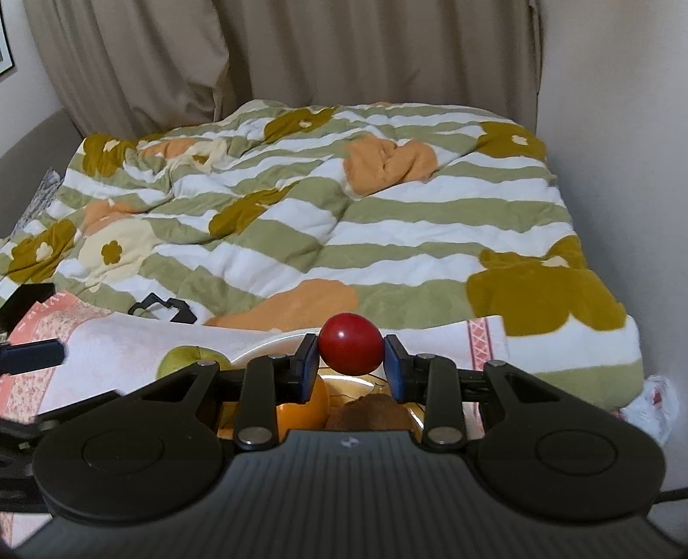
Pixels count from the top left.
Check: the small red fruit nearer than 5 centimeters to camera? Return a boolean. False
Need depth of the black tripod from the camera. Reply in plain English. This photo doesn't show any black tripod.
